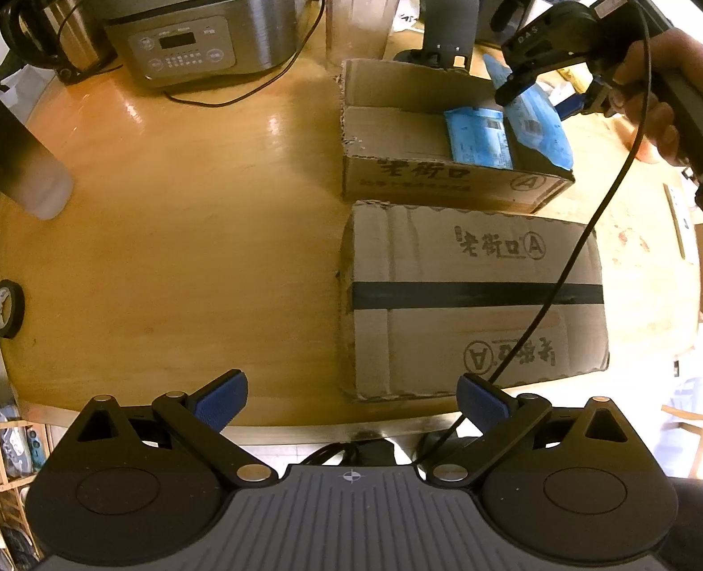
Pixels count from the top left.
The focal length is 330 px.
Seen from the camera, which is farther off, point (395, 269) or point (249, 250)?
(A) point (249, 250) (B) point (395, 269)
(A) point (249, 250)

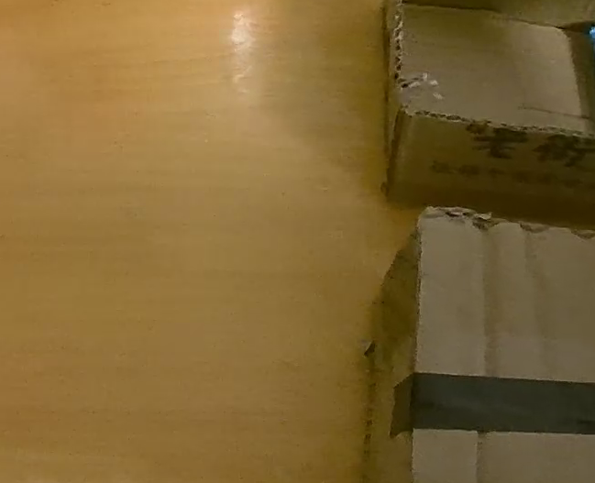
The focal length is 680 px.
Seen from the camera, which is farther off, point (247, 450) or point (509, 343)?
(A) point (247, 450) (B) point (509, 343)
(A) point (247, 450)

